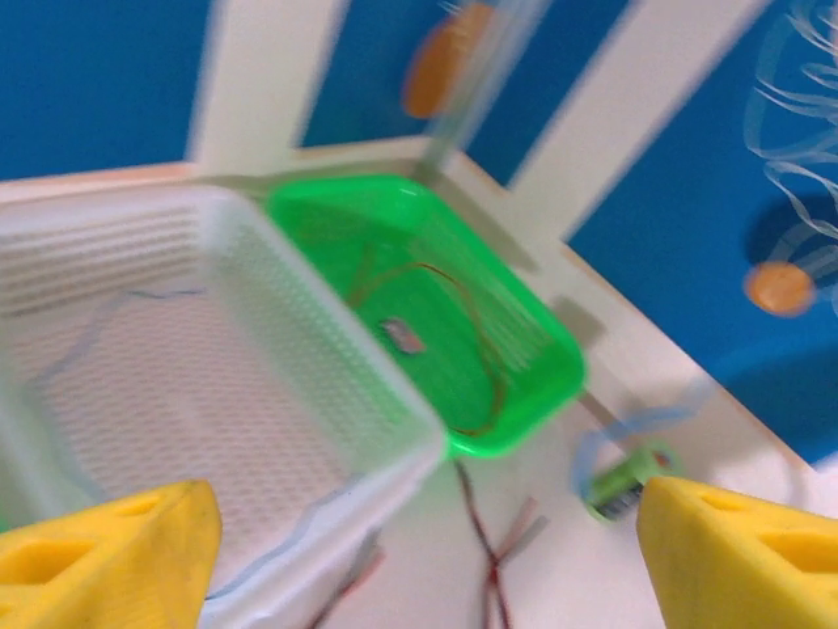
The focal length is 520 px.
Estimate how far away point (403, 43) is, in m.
0.575
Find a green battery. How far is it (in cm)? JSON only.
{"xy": [616, 488], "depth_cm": 55.5}
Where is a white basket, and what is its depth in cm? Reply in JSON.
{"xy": [178, 347], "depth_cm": 48.7}
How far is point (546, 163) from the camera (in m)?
0.706
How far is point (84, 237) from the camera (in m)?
0.433
